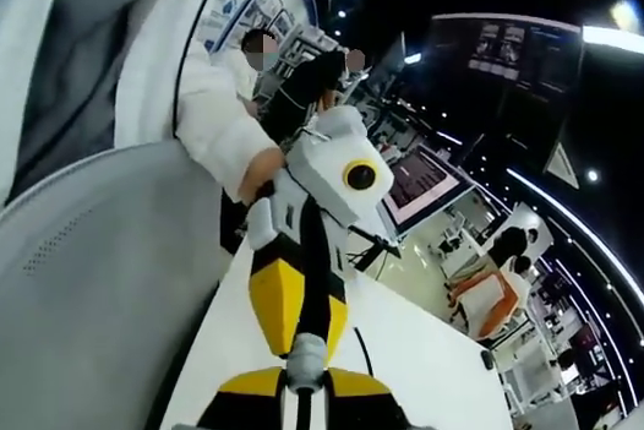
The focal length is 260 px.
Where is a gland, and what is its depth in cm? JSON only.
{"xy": [306, 354], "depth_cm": 12.0}
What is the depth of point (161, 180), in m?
0.221
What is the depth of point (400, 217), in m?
0.604
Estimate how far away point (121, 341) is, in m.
0.211
